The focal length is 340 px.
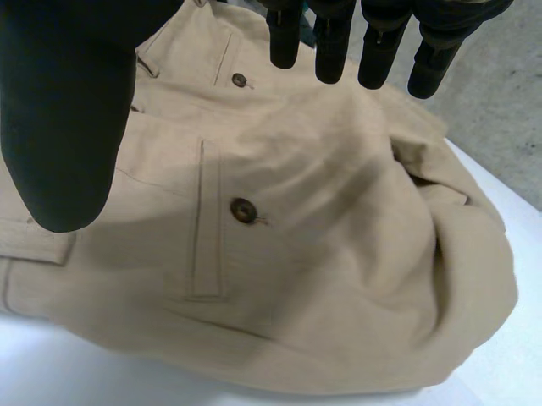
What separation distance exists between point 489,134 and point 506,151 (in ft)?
0.138

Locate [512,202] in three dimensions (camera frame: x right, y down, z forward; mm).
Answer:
(411, 4, 555)

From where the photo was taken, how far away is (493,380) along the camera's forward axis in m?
0.225

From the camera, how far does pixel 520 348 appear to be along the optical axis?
0.263m

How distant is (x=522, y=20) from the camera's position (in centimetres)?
55.9

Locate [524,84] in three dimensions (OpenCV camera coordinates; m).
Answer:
(0.447, -0.202, 0.575)

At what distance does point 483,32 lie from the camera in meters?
0.597

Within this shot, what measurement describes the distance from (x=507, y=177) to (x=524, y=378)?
49.4cm

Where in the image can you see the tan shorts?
(338, 253)

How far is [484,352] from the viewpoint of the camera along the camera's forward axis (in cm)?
24.0

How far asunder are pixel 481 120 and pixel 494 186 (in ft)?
0.445

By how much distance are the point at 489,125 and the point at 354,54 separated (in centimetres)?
32.4

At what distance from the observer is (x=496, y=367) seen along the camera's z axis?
235mm

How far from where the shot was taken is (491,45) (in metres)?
0.594

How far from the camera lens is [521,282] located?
345 millimetres
